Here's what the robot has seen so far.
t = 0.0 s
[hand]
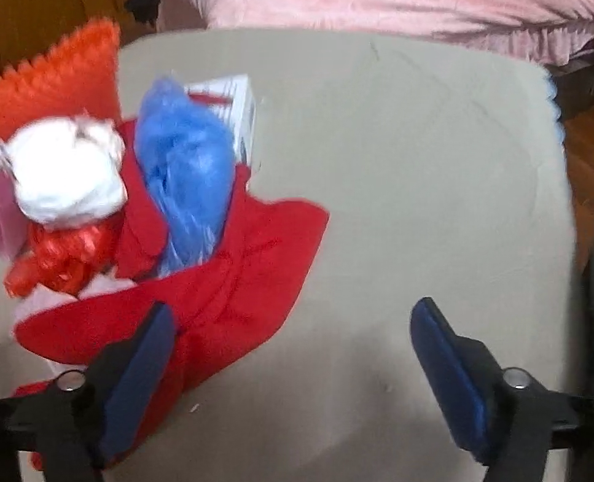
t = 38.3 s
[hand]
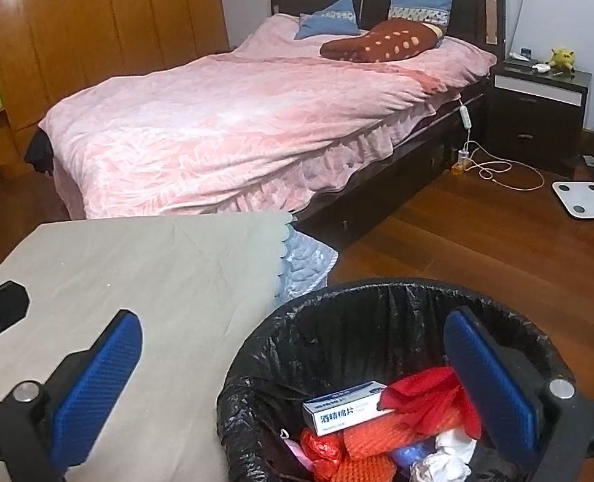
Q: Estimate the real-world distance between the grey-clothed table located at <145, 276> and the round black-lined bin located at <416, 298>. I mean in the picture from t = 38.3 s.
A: 38.1cm
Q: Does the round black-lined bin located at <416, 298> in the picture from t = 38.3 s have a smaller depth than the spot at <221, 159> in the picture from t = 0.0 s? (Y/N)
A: N
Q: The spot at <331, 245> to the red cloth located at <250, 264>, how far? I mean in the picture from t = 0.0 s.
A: 4.5cm
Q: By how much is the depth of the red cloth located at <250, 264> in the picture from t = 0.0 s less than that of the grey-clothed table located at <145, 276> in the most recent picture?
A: 35.8cm
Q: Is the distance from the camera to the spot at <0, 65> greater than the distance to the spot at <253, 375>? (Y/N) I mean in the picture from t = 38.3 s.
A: Y
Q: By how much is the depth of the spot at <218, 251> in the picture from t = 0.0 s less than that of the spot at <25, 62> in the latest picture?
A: 206.0cm
